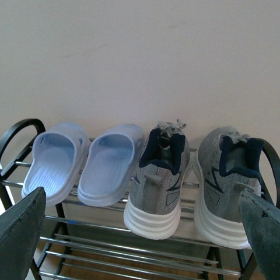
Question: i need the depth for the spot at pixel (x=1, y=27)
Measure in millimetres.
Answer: 470 millimetres.

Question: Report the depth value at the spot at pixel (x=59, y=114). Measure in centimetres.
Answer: 56.6 centimetres.

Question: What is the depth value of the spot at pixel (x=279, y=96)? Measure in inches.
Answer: 19.2 inches.

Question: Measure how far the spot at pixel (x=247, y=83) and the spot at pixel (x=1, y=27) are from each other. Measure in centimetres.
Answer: 52.2 centimetres.

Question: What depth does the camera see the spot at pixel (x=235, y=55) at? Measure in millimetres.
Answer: 454 millimetres.

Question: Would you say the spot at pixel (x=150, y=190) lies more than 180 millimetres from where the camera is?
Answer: Yes.

